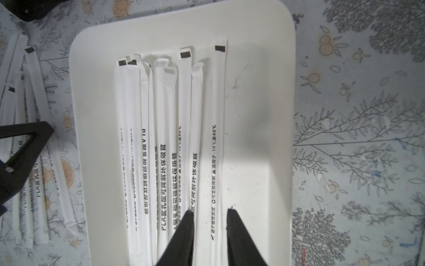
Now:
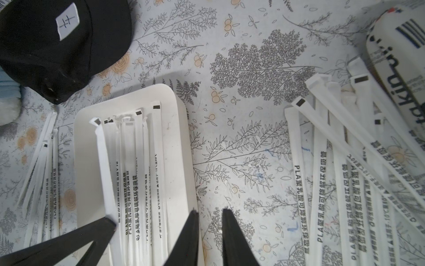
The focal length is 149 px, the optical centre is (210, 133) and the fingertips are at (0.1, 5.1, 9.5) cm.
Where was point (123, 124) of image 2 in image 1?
[157, 70]
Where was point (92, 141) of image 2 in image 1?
[103, 92]
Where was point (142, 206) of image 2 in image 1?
[186, 197]
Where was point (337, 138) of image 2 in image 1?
out of view
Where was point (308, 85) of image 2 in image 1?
out of view
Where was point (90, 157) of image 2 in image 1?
[99, 116]
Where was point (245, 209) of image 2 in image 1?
[343, 214]
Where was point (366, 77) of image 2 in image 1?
out of view
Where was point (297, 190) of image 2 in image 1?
out of view
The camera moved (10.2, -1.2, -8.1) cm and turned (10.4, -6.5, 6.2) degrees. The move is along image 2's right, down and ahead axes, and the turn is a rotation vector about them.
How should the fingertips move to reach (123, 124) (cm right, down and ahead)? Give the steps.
In image 1: (157, 70)
Lens distortion: small
Without the rotation = (157, 70) rotated by (-10.4, 6.5, -6.2) degrees = (173, 106)
Shift in x = 173 − 123 = 50 px
Pixels from centre = 173 − 210 = -37 px
Depth = (focal length × move right − pixels from centre × move ahead) ÷ shift = (149 × 10.2 − (-37) × (-8.1)) ÷ 50 = (1519.8 − 299.7) ÷ 50 = 1220.1 ÷ 50 = 24.4 cm
Right of the camera ≈ -14.2 cm
Down from the camera ≈ -1.3 cm
Offset = (right, down, depth) − fingertips = (-14.2, -1.3, 24.4) − (0.1, 5.1, 9.5) = (-14.3, -6.4, 14.9) cm
Between the fingers? no
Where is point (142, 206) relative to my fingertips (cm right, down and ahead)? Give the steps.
In image 1: (186, 197)
Lens distortion: small
Without the rotation = (186, 197) rotated by (-10.4, 6.5, -6.2) degrees = (211, 233)
Shift in x = 211 − 142 = 69 px
Pixels from centre = 211 − 210 = 1 px
Depth = (focal length × move right − pixels from centre × move ahead) ÷ shift = (149 × 10.2 − 1 × (-8.1)) ÷ 69 = (1519.8 − (-8.1)) ÷ 69 = 1527.9 ÷ 69 = 22.1 cm
Right of the camera ≈ -10.0 cm
Down from the camera ≈ 10.2 cm
Offset = (right, down, depth) − fingertips = (-10.0, 10.2, 22.1) − (0.1, 5.1, 9.5) = (-10.1, 5.1, 12.6) cm
Between the fingers? no
